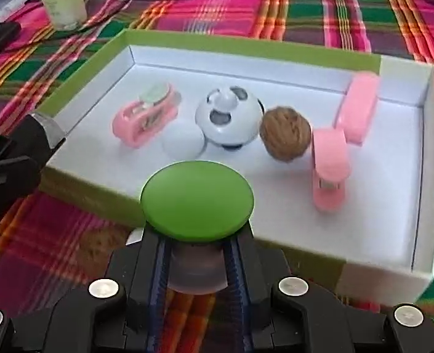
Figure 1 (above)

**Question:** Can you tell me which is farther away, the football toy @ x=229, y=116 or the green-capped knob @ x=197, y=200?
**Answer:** football toy

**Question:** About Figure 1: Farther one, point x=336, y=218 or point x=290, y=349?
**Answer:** point x=336, y=218

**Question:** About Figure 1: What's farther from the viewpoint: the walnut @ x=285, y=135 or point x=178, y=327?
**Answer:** walnut @ x=285, y=135

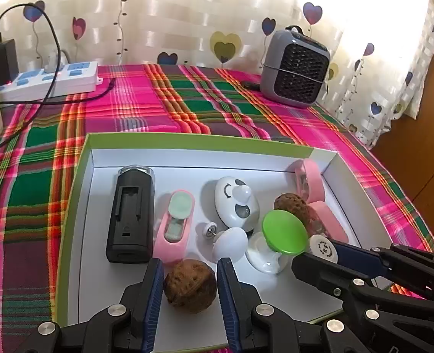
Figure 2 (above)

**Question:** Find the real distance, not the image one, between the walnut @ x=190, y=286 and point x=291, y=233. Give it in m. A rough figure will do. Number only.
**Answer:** 0.07

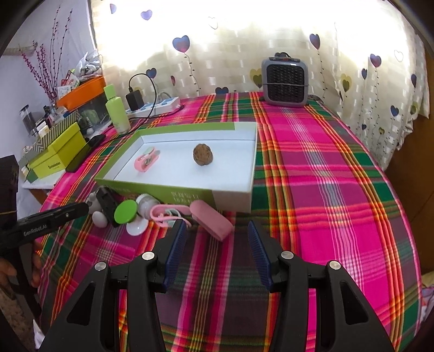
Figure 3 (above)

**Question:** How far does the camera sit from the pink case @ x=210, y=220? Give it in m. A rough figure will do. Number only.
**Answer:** 0.15

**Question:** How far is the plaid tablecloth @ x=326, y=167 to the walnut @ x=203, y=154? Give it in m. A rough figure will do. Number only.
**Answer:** 0.18

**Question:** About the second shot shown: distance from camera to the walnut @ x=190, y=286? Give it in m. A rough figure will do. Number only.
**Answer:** 0.10

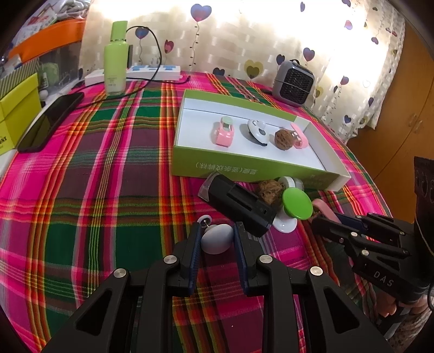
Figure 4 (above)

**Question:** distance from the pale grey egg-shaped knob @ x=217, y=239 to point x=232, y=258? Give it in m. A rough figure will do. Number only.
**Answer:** 0.03

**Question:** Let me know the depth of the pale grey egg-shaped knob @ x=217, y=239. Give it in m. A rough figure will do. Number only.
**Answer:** 0.11

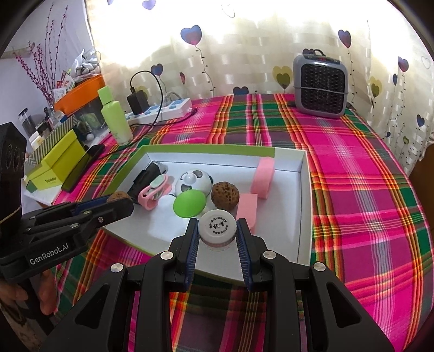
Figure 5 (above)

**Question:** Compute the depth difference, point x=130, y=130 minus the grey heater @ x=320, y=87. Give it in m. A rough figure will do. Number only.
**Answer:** 0.12

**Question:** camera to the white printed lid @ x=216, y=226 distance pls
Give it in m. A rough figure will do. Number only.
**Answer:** 0.11

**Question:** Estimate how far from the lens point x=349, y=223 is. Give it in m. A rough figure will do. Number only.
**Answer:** 0.13

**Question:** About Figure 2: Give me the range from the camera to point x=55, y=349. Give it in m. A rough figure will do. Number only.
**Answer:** 0.04

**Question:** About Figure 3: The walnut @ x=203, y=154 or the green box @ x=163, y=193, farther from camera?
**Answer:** walnut

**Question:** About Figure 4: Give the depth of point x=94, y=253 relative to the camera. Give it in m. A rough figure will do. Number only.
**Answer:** 0.09

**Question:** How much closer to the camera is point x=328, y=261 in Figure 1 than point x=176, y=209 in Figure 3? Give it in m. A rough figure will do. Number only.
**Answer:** 0.04

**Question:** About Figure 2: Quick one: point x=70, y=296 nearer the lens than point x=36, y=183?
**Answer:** yep

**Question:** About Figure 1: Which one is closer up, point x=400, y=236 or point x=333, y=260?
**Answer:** point x=333, y=260

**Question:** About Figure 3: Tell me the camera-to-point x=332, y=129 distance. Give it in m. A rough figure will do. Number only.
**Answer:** 0.28

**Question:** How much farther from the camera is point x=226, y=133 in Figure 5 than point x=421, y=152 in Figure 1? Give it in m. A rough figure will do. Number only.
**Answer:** 0.08

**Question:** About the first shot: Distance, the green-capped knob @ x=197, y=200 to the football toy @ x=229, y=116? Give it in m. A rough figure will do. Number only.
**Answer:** 0.12

